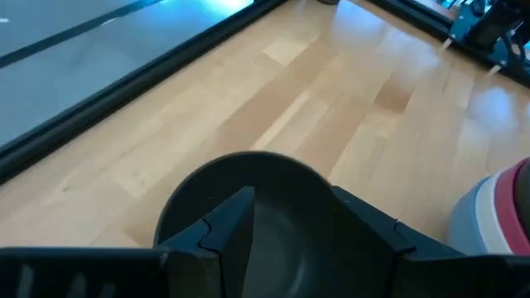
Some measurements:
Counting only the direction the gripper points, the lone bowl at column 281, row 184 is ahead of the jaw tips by 128 mm.
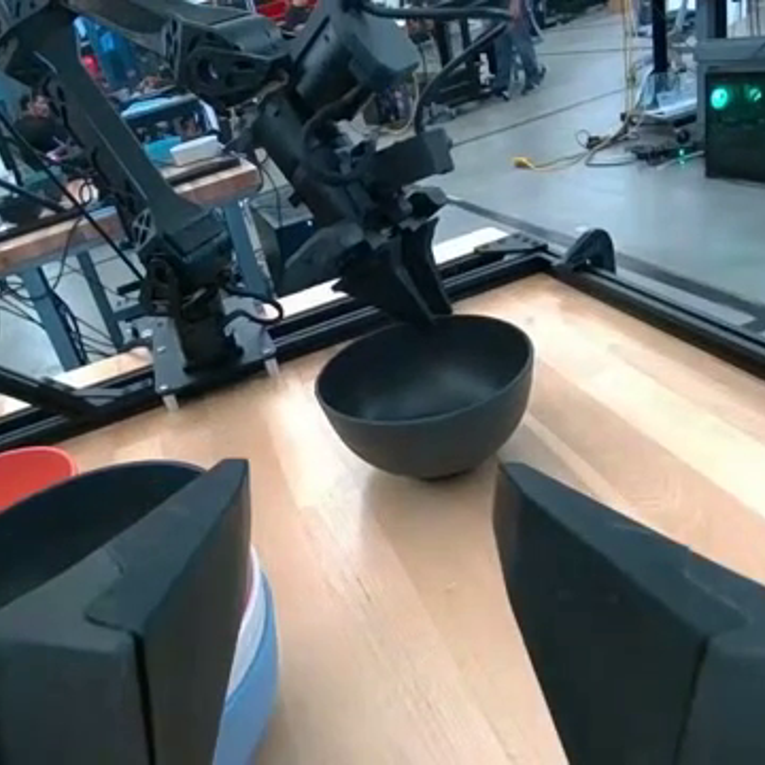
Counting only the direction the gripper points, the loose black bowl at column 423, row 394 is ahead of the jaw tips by 403 mm.
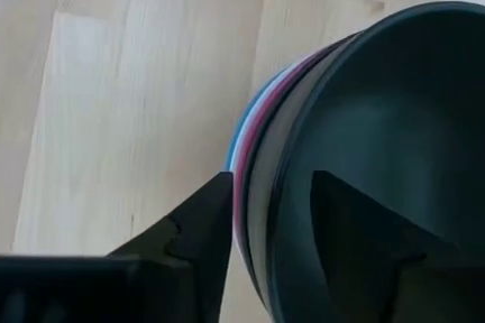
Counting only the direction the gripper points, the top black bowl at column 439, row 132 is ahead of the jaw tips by 61 mm.
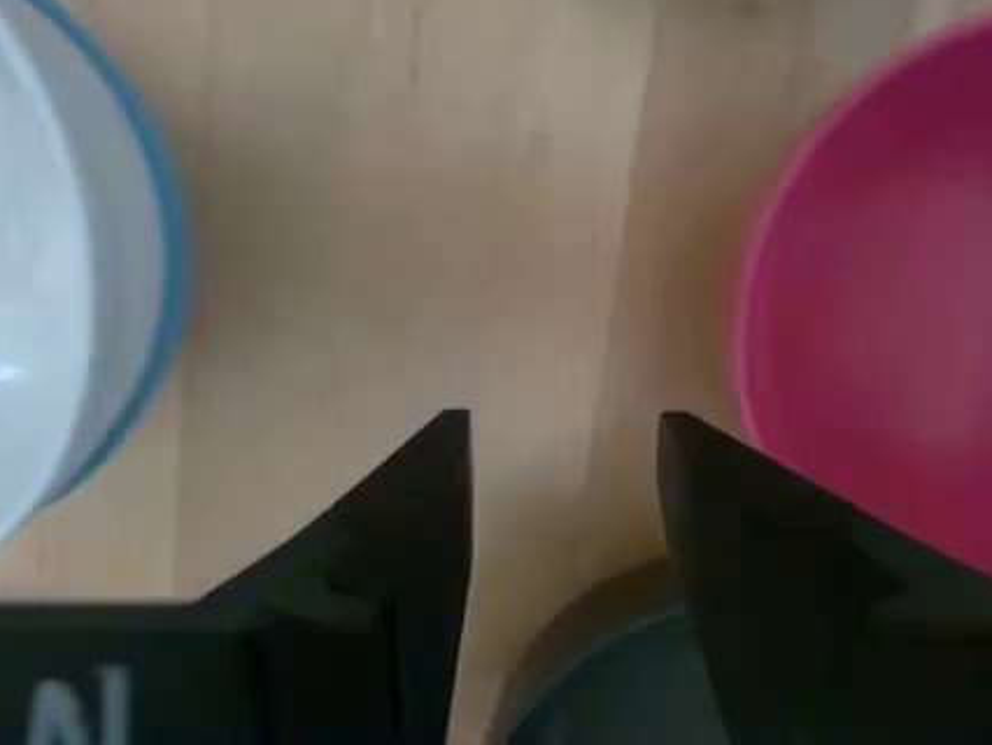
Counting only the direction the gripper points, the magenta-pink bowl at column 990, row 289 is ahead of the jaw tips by 128 mm.
